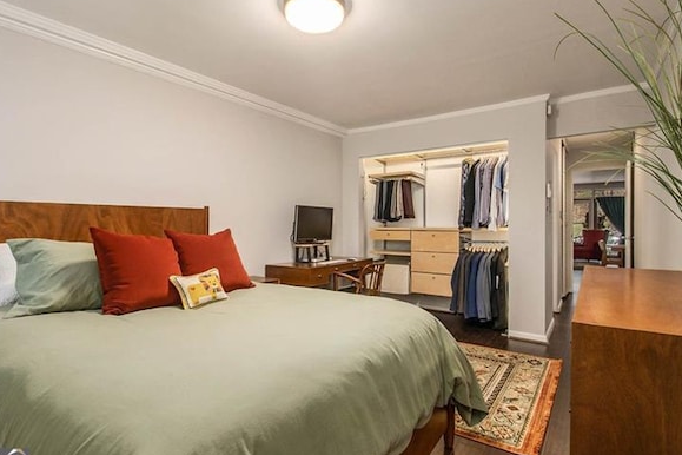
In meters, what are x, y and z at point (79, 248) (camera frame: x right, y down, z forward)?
(-1.48, 0.12, 2.00)

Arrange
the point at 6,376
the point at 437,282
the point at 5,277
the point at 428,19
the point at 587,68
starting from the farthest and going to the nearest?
the point at 437,282 → the point at 587,68 → the point at 428,19 → the point at 5,277 → the point at 6,376

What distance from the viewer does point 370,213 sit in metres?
5.46

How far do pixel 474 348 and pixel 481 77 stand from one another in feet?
8.14

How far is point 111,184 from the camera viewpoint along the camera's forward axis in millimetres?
2606

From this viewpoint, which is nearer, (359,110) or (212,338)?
(212,338)

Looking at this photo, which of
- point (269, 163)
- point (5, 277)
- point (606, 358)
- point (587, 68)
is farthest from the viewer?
point (269, 163)

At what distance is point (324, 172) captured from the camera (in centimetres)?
470

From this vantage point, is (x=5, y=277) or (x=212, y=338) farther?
(x=5, y=277)

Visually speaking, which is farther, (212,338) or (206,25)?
(206,25)

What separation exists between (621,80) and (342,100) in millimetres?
2528

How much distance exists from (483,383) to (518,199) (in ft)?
6.39

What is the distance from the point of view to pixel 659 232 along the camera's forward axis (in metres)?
2.59

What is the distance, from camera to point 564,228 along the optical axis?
5.74 m

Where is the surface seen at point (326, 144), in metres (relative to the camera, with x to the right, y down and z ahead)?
(-0.19, -1.10, 4.74)

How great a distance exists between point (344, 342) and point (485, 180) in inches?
140

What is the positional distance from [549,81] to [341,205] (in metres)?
2.77

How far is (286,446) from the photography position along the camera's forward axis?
0.92m

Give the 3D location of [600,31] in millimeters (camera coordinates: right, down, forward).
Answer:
(1712, -1298, 2395)

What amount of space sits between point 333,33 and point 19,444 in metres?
2.52

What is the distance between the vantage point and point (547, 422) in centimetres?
219

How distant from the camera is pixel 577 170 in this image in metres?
6.77

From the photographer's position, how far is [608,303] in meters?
1.08
